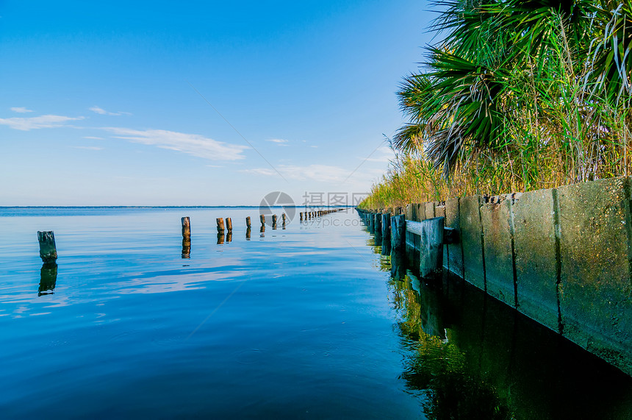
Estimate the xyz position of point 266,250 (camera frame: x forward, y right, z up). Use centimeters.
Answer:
(912, -139, -113)

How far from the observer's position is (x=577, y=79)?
3.50 metres

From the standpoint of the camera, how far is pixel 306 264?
6734 millimetres

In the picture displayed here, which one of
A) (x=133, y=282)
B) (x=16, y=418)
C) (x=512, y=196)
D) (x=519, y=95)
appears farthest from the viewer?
(x=133, y=282)

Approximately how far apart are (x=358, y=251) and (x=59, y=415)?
24.5ft

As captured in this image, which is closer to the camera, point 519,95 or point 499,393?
point 499,393

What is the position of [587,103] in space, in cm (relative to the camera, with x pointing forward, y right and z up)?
(290, 242, 95)

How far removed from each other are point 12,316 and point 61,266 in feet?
12.0

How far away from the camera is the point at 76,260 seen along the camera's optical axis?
724cm

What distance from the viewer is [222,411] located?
1.74m

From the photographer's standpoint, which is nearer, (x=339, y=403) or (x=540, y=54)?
(x=339, y=403)

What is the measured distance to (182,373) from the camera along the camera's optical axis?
85.4 inches

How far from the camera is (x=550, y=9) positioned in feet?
12.4

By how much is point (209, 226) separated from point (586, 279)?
2160 centimetres

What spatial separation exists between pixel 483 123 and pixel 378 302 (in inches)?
128

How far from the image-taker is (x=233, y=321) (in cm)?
323

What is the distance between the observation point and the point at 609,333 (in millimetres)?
2107

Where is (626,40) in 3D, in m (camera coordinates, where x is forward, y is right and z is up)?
(3.14, 2.99, 1.64)

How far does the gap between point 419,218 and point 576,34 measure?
502 centimetres

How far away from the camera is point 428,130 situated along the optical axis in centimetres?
745

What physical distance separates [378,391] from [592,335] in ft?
5.25

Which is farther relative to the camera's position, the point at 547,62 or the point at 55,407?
the point at 547,62

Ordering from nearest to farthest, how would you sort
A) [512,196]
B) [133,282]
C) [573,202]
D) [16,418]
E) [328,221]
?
1. [16,418]
2. [573,202]
3. [512,196]
4. [133,282]
5. [328,221]
